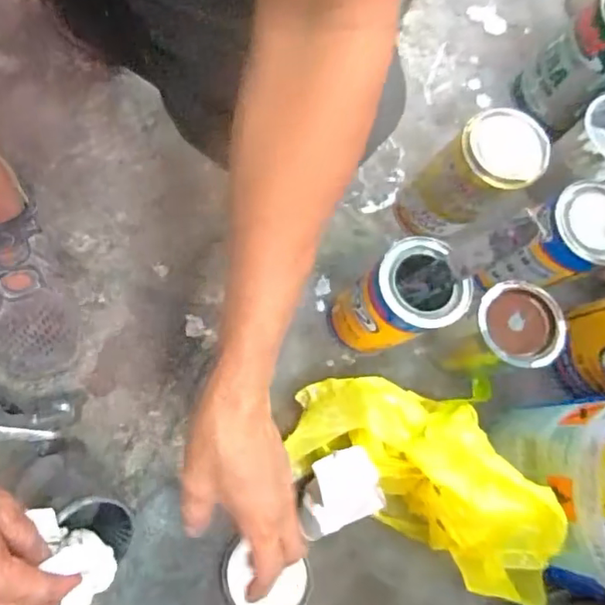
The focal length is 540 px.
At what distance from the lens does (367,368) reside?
569 mm

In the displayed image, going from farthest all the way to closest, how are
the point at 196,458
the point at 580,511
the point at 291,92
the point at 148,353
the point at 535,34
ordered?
1. the point at 535,34
2. the point at 148,353
3. the point at 580,511
4. the point at 196,458
5. the point at 291,92

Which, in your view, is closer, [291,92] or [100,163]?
[291,92]

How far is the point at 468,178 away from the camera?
0.51 metres

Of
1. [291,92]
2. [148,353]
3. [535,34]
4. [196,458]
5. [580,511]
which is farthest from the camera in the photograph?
[535,34]

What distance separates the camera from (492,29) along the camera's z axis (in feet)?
2.34

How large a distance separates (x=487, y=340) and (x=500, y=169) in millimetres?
142

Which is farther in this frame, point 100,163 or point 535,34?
point 535,34

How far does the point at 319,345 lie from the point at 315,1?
0.33 m

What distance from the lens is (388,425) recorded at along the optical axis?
0.48 meters

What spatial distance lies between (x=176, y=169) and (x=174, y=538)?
1.308 feet

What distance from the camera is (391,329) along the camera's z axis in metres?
0.47

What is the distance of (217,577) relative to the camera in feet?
1.54

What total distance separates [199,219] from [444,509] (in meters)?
0.37

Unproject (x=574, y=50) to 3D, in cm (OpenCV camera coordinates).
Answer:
(25.6, -25.0, 61.5)

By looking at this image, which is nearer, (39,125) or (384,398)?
(384,398)

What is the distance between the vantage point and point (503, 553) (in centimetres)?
45.0

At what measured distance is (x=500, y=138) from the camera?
50.7 centimetres

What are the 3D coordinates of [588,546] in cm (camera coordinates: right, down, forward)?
(19.5, 17.5, 44.0)

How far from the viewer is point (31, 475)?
0.44m

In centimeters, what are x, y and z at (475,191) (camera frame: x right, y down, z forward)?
(14.0, -9.6, 51.5)

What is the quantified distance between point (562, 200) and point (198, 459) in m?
0.37

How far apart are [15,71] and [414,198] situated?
19.03 inches
